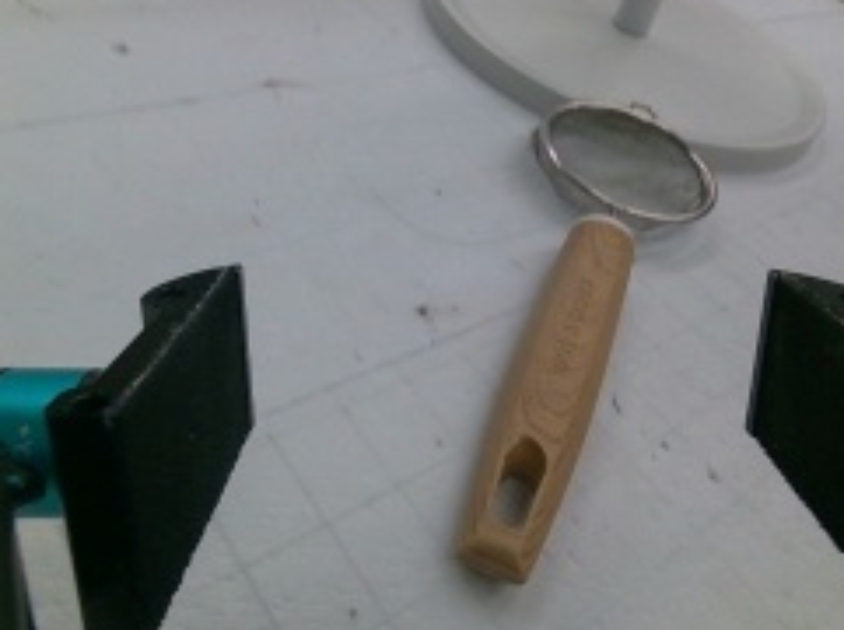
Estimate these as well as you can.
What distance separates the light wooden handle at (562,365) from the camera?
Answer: Around 19.4 cm
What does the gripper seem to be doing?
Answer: It seems to be getting ready to pick up the strainer, with its open fingers on either side of the handle.
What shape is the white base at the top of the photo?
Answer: It is a flat, round disc.
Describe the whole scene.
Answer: A small mesh strainer with a wooden handle lies on a scuffed white surface marked with faint lines. Its metal rim is next to a white base with a post rising from it. Two black gripper fingers show at the left and right edges, with a teal part visible on the left.
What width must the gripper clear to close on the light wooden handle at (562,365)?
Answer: Around 2.3 cm
